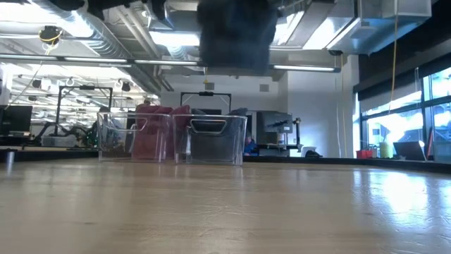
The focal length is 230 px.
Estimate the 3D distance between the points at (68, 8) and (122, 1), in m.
0.11
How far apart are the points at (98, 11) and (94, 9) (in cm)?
1.2
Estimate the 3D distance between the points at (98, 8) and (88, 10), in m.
0.02
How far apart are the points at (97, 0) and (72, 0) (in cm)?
4.9
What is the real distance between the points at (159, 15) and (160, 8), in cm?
2.7
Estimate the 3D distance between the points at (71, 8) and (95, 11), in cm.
4.6
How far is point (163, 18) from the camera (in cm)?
57.0
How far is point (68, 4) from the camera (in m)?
0.47
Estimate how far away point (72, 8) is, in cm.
49.0
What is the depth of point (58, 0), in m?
0.46
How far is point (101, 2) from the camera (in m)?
0.50
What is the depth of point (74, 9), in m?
0.50
